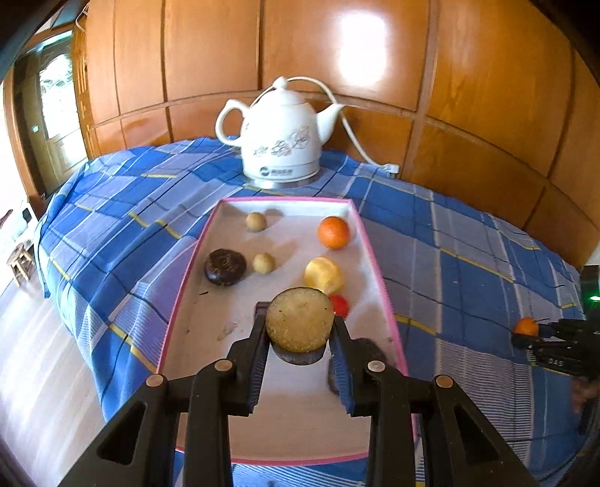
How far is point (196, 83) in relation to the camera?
1.585 ft

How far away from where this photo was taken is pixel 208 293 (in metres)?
0.228

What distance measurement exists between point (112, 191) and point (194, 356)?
20.66 inches

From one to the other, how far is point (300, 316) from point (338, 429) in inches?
4.53

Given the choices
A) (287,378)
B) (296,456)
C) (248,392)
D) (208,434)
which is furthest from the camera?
(287,378)

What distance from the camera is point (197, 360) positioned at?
0.574 ft

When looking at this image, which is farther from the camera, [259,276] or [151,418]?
[259,276]

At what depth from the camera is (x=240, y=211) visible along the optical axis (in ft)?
1.049

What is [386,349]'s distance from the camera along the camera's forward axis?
0.585 ft

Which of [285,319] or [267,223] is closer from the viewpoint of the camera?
[285,319]

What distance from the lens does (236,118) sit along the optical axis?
1.771ft

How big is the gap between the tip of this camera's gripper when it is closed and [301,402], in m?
0.081

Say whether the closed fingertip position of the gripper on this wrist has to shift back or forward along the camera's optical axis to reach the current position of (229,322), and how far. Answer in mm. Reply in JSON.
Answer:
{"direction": "forward", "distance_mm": 75}

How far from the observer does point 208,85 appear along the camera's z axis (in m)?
0.480

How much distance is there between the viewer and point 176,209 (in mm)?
323

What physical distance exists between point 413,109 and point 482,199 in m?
0.274

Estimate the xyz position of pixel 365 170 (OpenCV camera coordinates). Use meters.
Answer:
(0.151, -0.207, 0.479)

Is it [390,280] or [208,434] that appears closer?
[208,434]

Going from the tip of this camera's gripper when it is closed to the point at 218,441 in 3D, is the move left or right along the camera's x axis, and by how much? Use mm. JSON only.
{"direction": "left", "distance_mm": 20}

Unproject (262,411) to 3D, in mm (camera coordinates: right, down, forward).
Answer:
(-28, 117, 150)

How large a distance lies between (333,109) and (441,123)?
0.828 ft

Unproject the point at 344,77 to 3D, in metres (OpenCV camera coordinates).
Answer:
(0.100, -0.403, 0.378)

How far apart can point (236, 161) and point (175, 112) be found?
1.328 feet

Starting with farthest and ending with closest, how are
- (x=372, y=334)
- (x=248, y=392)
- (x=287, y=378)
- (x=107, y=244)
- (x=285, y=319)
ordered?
(x=107, y=244)
(x=372, y=334)
(x=287, y=378)
(x=285, y=319)
(x=248, y=392)

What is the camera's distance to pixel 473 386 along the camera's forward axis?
0.158 m

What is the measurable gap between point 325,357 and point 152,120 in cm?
95.0

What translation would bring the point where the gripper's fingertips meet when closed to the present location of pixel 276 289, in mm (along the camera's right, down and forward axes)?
(-22, -6, 106)
